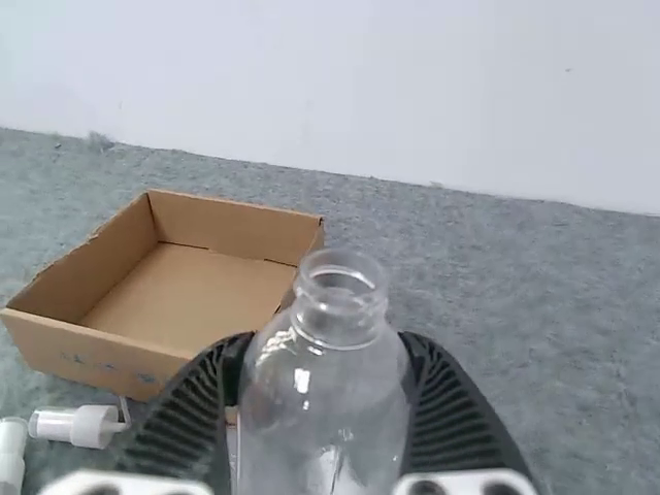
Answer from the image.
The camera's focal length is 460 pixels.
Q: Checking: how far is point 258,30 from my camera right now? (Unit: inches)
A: Depth: 18.0 in.
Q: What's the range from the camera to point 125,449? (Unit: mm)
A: It's 80 mm away.
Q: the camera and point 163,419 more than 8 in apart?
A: nope
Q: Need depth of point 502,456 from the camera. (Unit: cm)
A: Maybe 8.1 cm.
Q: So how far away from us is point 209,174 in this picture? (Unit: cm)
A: 52.5 cm from the camera.
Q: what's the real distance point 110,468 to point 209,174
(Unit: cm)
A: Around 47.8 cm, point to point.
